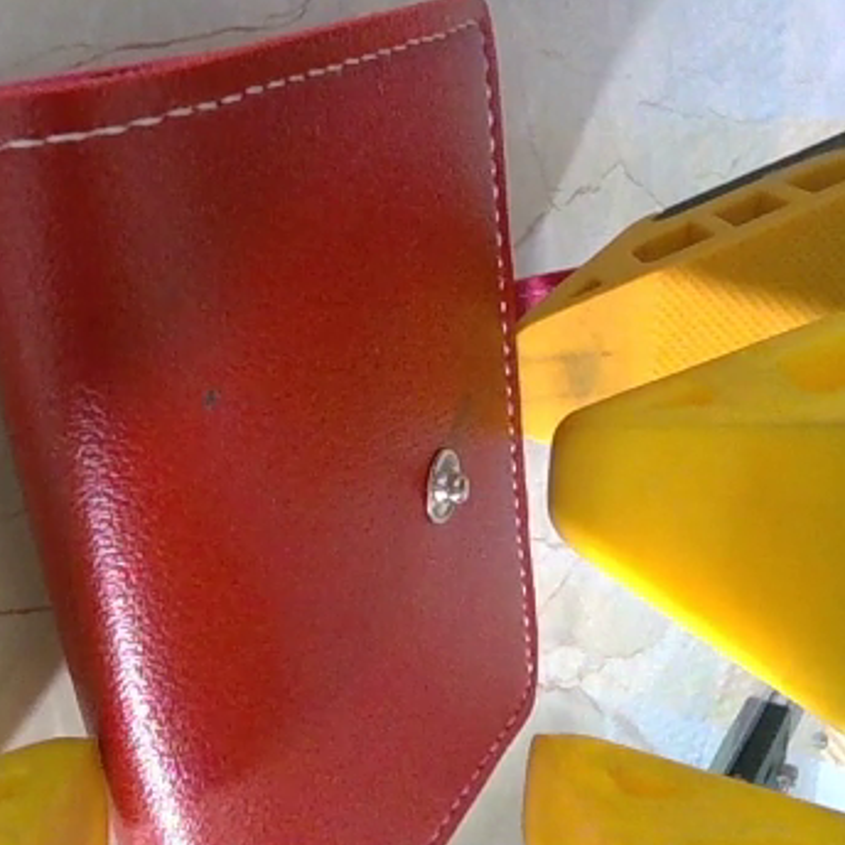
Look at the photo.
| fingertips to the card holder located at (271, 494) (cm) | 2.9 |
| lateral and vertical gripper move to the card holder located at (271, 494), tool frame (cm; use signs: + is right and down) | (-0.4, -2.6) |
